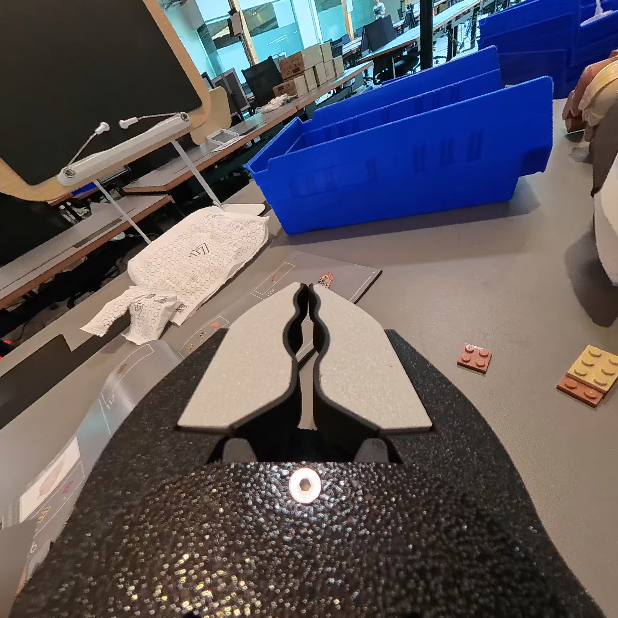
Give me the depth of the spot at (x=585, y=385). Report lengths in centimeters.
The spot at (x=585, y=385) sits about 13.9 centimeters away.
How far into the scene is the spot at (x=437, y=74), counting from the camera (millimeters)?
Close to 350 millimeters.
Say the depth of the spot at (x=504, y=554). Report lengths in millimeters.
About 41 millimeters.
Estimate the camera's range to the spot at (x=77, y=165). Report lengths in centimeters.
The camera is 35.4 centimeters from the spot at (x=77, y=165).
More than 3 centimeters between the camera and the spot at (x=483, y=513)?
Yes
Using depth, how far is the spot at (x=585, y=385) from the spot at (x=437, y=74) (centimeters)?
They're about 41.6 centimeters apart.
